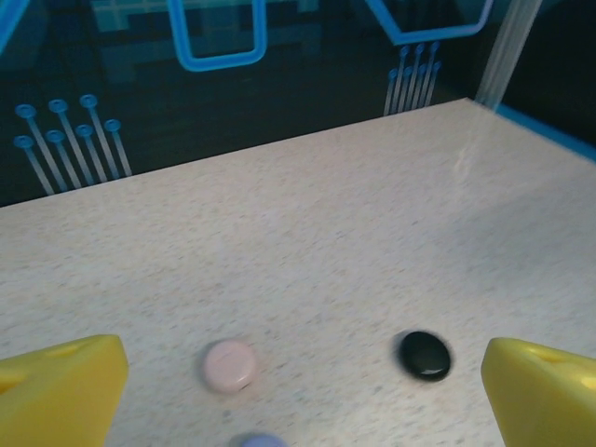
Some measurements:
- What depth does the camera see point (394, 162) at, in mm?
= 614
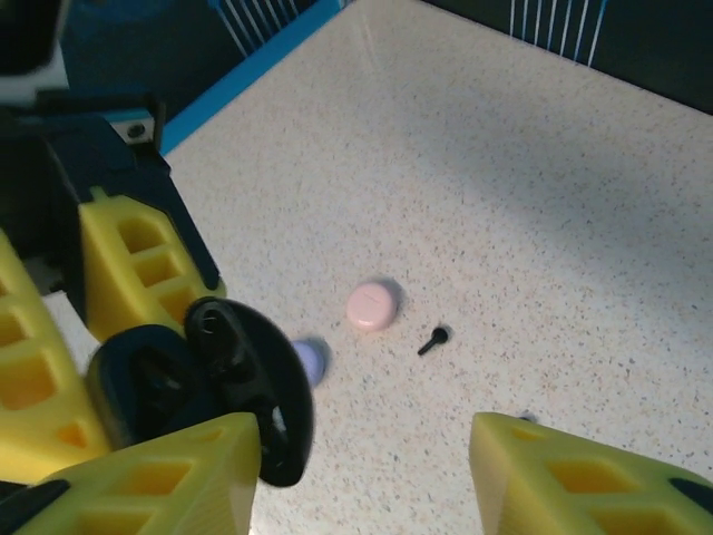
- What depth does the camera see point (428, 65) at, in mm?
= 567
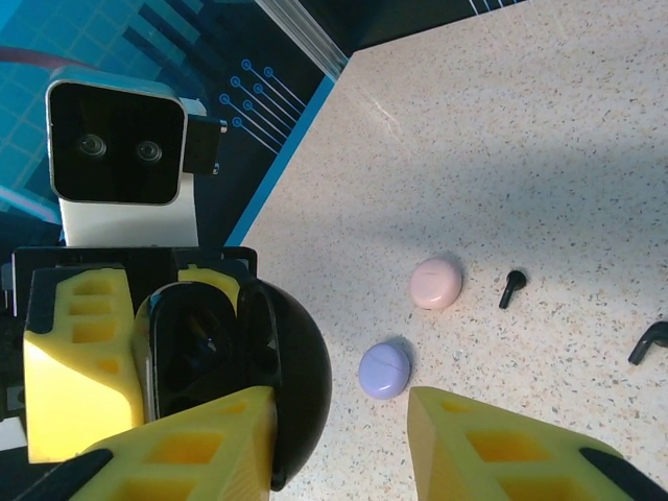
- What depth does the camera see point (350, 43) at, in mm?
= 743
